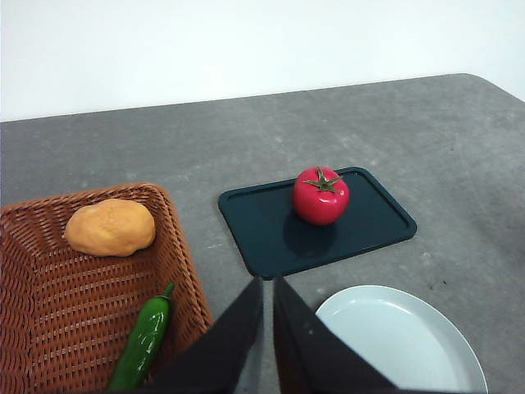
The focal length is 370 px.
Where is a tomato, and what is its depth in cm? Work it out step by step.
Position in the image: (320, 196)
Edge pixels: (299, 175), (340, 216)
Apparent span = sqrt((340 - 299)**2 + (216 - 175)**2) = 58 px
Actual span ~ 8.1 cm
Distance = focal length * actual span / apparent span = 370 * 8.1 / 58 = 51.7 cm
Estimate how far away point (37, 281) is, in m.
0.410
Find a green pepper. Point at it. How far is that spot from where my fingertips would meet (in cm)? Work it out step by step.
Where the fingertips would meet: at (271, 286), depth ~ 12.3 cm
Green pepper: at (141, 345), depth ~ 34.3 cm
Forward = object depth - fingertip depth = 34.3 - 12.3 = 22.0 cm
Right of the fingertips ~ -11.7 cm
Down from the fingertips ~ 10.6 cm
Total distance = sqrt(forward**2 + right**2 + down**2) = sqrt(22.0**2 + (-11.7)**2 + 10.6**2) = 27.1 cm
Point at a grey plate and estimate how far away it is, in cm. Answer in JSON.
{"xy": [402, 340], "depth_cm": 41.8}
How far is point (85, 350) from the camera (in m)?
0.363
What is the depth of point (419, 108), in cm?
86.4
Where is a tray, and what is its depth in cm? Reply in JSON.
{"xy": [271, 238], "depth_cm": 50.6}
